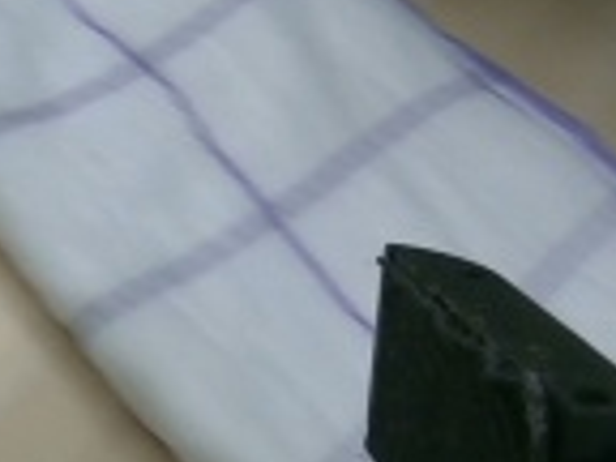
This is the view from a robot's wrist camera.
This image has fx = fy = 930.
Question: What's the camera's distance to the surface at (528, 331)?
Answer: 88 millimetres

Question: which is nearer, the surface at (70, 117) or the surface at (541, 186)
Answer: the surface at (70, 117)

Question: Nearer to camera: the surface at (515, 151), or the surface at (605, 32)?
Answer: the surface at (515, 151)

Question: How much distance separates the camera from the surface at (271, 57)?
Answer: 231 millimetres

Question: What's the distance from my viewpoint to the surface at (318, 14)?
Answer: 244 millimetres

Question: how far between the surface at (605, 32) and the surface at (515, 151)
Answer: 66 millimetres

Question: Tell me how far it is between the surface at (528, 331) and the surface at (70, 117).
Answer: 136 millimetres

